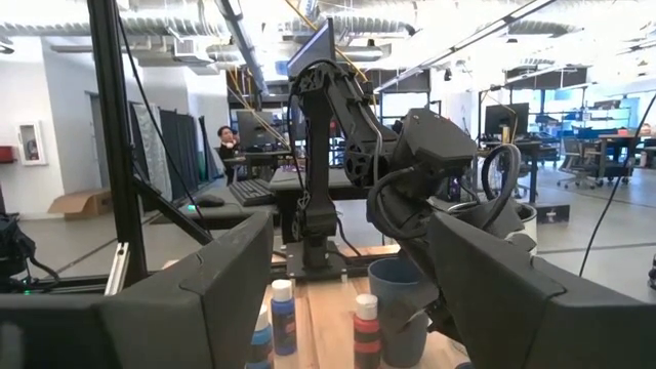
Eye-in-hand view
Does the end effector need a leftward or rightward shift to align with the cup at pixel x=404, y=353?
right
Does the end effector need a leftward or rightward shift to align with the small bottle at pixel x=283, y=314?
left
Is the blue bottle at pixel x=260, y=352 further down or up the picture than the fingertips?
down
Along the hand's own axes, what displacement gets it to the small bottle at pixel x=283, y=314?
6.7 cm to the left, 26.0 cm down, 25.9 cm forward
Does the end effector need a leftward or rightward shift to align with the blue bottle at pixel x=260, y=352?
left
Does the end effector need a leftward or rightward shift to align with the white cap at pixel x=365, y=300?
right
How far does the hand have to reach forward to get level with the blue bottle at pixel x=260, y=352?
~19.5 cm
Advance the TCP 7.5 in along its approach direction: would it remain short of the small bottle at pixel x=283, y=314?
yes
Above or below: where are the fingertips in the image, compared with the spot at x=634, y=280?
above
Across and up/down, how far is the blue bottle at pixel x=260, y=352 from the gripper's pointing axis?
8.5 cm to the left, 25.8 cm down
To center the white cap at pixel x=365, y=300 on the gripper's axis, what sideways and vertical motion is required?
3.8 cm to the right, 21.7 cm down
